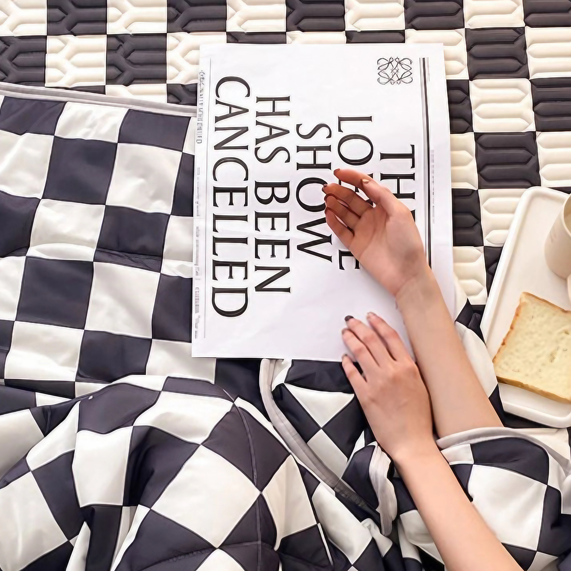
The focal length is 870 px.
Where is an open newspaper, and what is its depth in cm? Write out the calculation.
Position in the image: (286, 179)
Endpoints: (238, 357), (368, 44)
Span in the image = sqrt((368 - 238)^2 + (357 - 44)^2) = 339 px
Real span: about 40.5 cm
Distance from the camera = focal length * real span / span in the image = 870 * 40.5 / 339 = 103.9 cm
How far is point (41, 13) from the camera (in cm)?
109.5
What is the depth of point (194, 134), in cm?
105.6
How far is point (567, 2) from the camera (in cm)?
108.9
